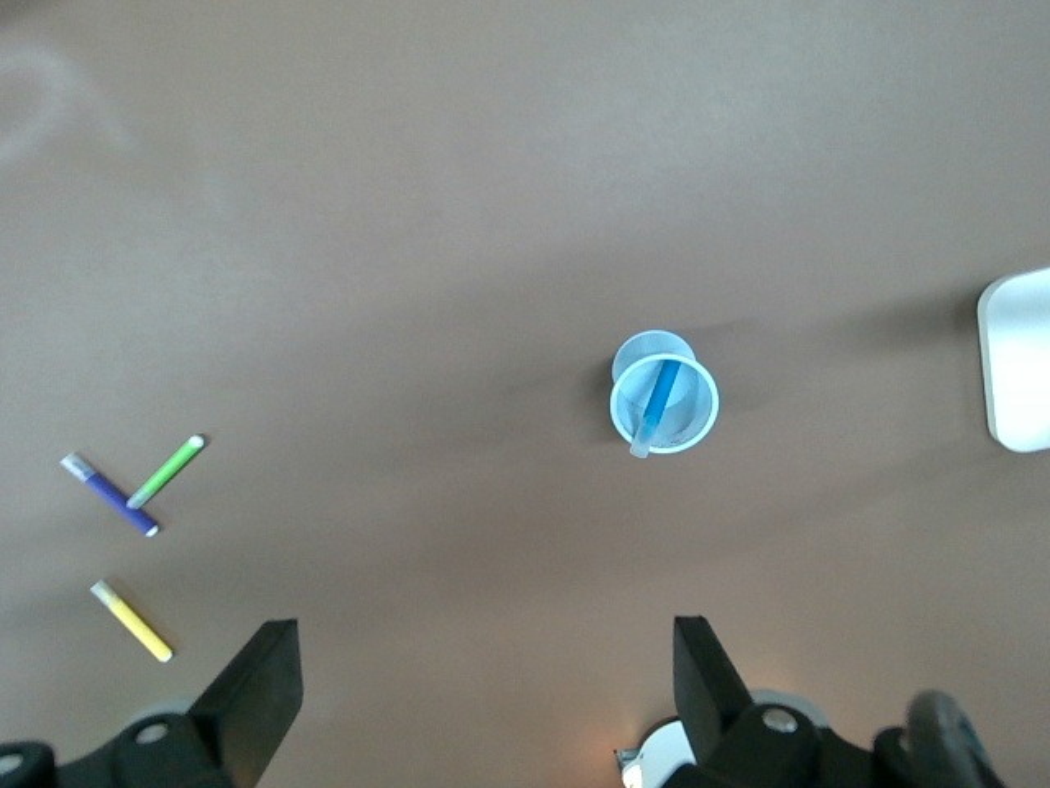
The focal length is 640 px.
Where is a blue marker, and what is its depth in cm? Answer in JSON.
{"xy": [74, 463], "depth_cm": 73.0}
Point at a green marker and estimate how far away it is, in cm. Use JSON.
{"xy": [194, 444], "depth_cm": 70.0}
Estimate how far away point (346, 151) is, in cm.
59.4
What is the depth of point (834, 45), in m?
0.522
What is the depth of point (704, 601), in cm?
70.0
